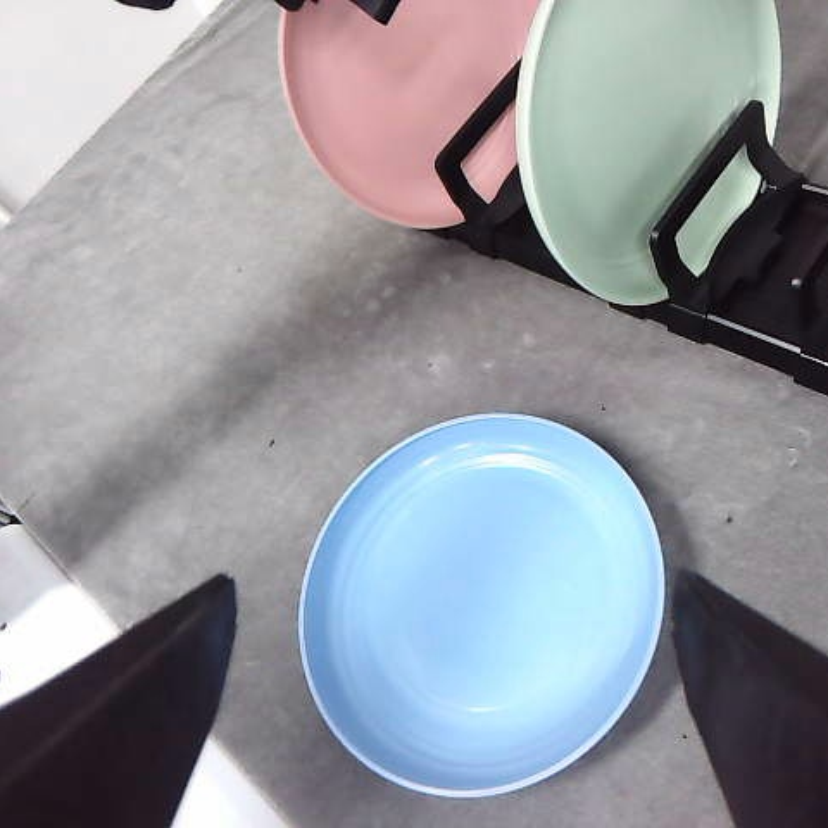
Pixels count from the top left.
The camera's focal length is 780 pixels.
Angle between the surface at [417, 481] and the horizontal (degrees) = 25
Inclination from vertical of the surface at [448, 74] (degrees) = 24
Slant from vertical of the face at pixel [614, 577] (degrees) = 67
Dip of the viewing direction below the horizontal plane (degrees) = 52
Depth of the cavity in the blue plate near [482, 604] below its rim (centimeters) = 2
